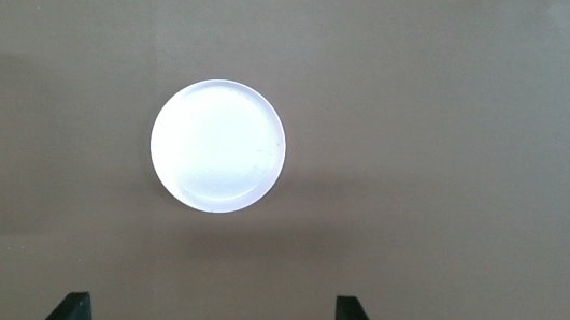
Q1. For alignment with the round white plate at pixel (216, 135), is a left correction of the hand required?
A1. yep

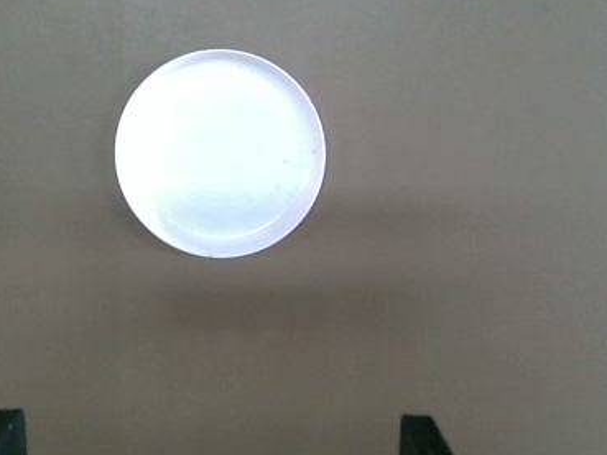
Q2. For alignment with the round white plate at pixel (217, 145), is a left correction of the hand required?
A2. yep

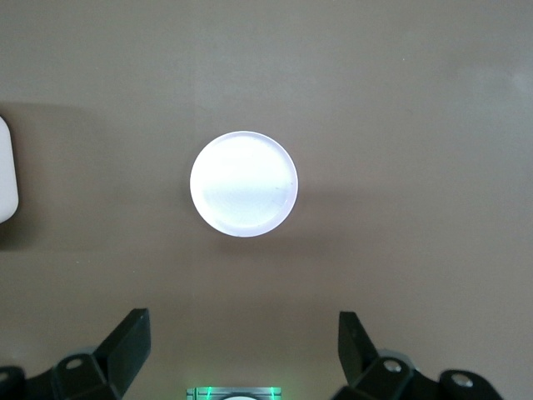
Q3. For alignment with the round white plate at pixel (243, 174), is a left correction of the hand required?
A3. yep

